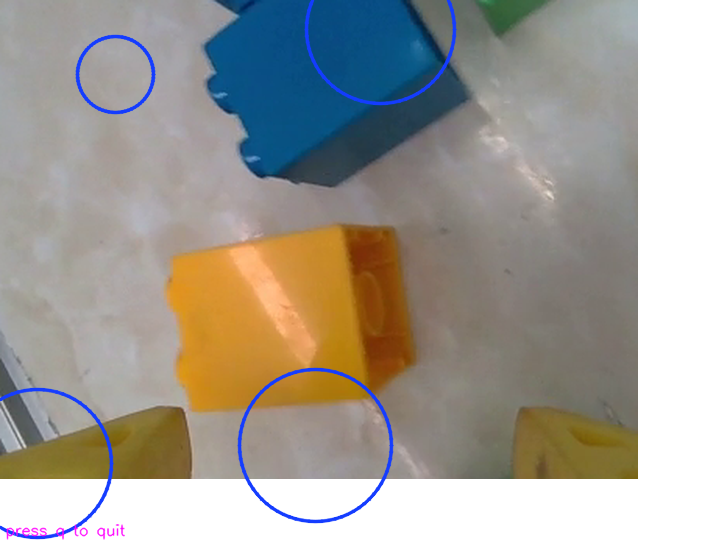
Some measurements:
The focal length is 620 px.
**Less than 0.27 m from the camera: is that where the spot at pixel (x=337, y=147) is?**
yes

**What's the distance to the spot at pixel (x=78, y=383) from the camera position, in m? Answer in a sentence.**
The z-distance from the camera to the spot at pixel (x=78, y=383) is 0.176 m.

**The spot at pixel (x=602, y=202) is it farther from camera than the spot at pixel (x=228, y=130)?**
no

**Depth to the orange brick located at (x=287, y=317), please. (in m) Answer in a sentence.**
The camera depth at the orange brick located at (x=287, y=317) is 0.115 m.

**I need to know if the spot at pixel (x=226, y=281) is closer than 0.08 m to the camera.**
no

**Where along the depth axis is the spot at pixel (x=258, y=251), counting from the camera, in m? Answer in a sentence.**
From where the picture was taken, the spot at pixel (x=258, y=251) is about 0.117 m away.

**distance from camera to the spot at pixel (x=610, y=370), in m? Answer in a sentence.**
The distance from the camera to the spot at pixel (x=610, y=370) is 0.121 m.

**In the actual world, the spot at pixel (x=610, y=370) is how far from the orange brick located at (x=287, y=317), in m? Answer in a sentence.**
The distance separating the spot at pixel (x=610, y=370) and the orange brick located at (x=287, y=317) is roughly 0.065 m.

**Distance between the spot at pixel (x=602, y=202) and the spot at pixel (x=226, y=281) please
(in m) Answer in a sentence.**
The spot at pixel (x=602, y=202) and the spot at pixel (x=226, y=281) sit about 0.077 m from each other.

